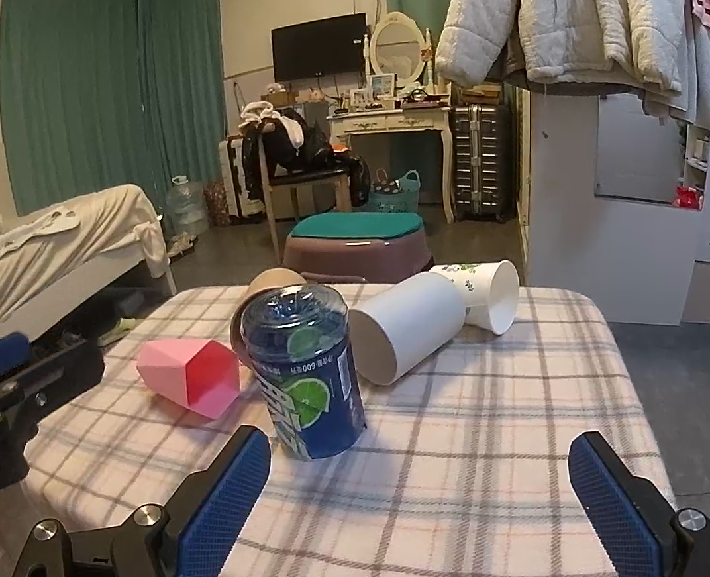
- How far is the spot at pixel (193, 454) from me, looking through this camera (centimetres)? Answer in JSON.
- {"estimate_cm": 29.2}
- From the camera, how far is the plain white cup (centimetres)? Answer in JSON.
- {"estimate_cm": 32.4}
- Depth estimate for the printed white cup, please. Answer in centimetres. Answer in JSON.
- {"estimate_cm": 35.7}
